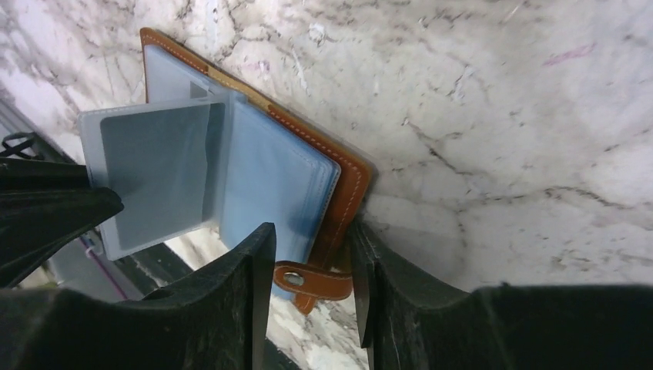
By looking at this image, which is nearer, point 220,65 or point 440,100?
point 440,100

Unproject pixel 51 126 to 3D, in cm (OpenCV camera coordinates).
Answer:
(-31.7, -7.0, 37.6)

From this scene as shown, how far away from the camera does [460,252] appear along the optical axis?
0.415 ft

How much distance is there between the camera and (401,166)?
128 millimetres

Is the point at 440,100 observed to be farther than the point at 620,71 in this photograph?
Yes

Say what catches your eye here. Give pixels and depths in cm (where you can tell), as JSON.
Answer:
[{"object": "clear inner sleeve", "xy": [154, 177]}, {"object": "card holder", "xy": [281, 165], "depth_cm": 15.1}]

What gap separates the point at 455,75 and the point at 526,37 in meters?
0.021

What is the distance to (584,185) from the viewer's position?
0.095 metres

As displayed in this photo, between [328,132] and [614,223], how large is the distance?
0.330 ft

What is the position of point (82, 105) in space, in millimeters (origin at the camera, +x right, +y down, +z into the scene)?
(-222, -73, 297)

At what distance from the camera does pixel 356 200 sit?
0.139 meters

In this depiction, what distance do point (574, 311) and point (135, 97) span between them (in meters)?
0.268

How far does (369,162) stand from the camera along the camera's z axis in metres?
0.136

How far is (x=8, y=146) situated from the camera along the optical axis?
18.07 inches

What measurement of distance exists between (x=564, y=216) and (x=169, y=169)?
16.7 centimetres

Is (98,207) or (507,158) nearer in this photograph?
(507,158)

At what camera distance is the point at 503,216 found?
4.39 inches

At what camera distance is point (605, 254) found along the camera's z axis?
98mm
